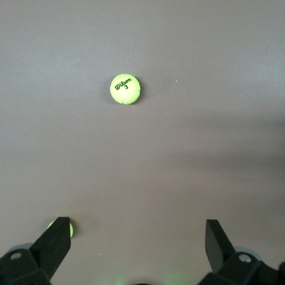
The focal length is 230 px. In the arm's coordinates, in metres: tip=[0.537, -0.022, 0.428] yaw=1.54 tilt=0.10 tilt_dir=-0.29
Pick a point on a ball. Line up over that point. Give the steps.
Ball: at (126, 88)
Spot straight below the gripper: (152, 138)
Error right in the image ≈ -0.056 m
Error up in the image ≈ 0.122 m
Image right, in the arm's axes = (cos(yaw), sin(yaw)) = (cos(1.54), sin(1.54)) = (0.031, 1.000)
Image up, in the arm's axes = (-sin(yaw), cos(yaw)) = (-1.000, 0.031)
Move = error right * image right + error up * image up = -0.056 * (0.031, 1.000) + 0.122 * (-1.000, 0.031) = (-0.124, -0.052) m
Goal = tip + move = (0.537, -0.022) + (-0.124, -0.052) = (0.413, -0.074) m
Distance to move = sqrt((-0.124)^2 + (-0.052)^2) = 0.134 m
Lined up before the move (within 0.02 m)? 0.134 >= 0.02, so no
